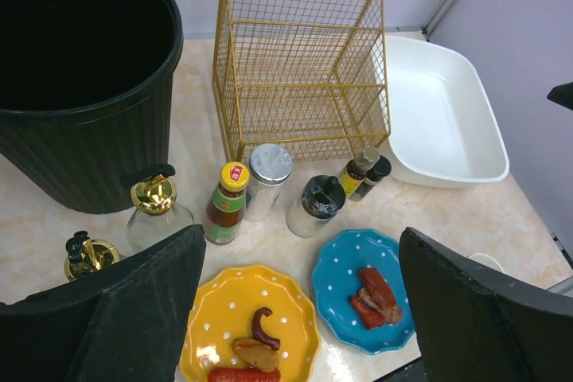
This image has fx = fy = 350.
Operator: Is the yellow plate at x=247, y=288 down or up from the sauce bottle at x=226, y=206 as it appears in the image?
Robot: Down.
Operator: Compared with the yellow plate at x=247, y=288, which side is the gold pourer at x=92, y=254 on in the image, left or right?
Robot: Left.
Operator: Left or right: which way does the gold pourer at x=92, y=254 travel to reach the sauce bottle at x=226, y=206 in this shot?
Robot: Right.
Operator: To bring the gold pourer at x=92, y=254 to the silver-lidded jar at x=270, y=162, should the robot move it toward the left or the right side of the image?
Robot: Right.
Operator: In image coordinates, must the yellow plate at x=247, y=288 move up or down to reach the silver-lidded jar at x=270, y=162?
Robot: Up.
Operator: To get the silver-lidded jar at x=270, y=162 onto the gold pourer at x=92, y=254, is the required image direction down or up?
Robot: Down.
